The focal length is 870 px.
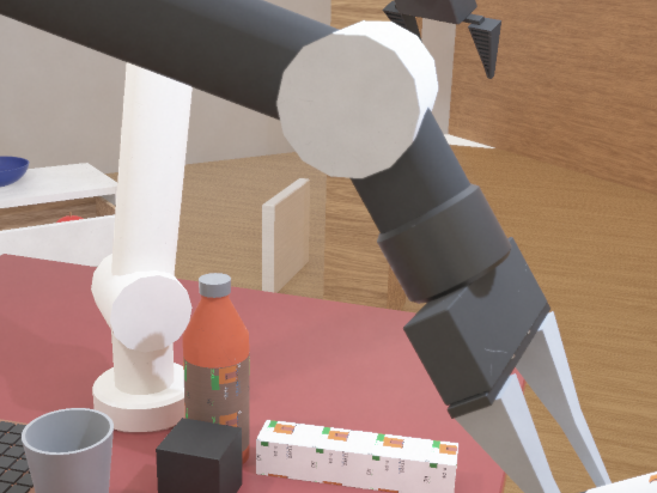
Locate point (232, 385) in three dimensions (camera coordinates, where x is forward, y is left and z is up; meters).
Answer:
(0.827, 0.091, -0.133)

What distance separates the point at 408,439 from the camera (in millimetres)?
843

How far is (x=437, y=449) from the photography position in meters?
0.828

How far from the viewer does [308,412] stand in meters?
0.967

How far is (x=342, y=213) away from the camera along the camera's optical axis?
2.537 metres

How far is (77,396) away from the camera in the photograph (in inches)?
38.84

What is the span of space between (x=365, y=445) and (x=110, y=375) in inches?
12.21

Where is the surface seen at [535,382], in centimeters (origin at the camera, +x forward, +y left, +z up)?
(50.9, -12.1, -8.0)

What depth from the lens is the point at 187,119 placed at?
866mm

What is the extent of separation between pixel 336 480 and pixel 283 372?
9.44 inches

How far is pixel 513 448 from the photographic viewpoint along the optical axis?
43.3cm

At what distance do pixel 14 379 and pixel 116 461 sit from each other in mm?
227

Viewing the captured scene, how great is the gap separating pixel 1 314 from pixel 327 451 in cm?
58.9

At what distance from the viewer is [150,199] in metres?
0.860
